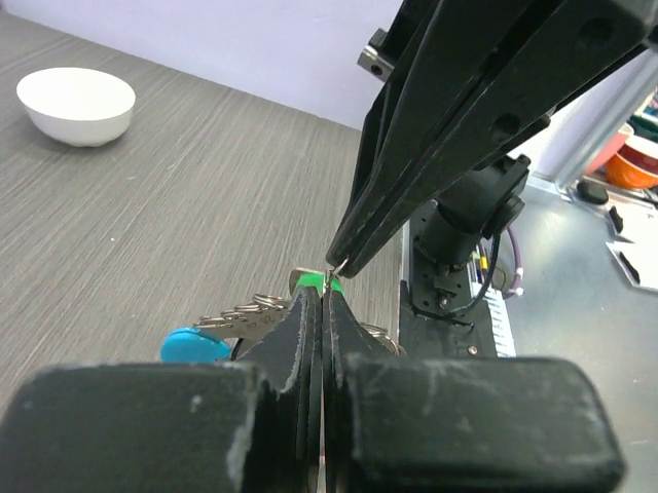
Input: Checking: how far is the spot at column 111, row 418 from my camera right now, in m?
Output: ~0.032 m.
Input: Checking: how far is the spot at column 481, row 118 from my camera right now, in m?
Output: ~0.126 m.
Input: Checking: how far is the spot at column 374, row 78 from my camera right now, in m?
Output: ~0.635 m.
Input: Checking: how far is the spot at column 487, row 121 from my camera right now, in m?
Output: ~0.126 m.
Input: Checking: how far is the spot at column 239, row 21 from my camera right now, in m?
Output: ~0.609 m.
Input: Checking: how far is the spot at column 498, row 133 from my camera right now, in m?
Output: ~0.128 m.
